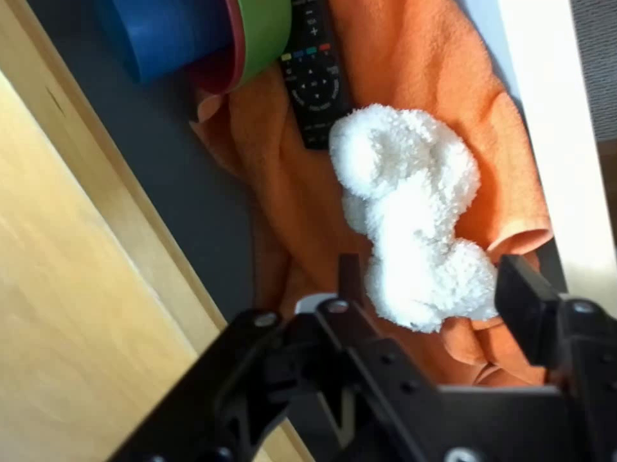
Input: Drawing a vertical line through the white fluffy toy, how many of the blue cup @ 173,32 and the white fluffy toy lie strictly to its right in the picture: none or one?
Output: None
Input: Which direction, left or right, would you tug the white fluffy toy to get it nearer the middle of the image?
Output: Left
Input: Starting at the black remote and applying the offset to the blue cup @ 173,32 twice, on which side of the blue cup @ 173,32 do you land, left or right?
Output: Left
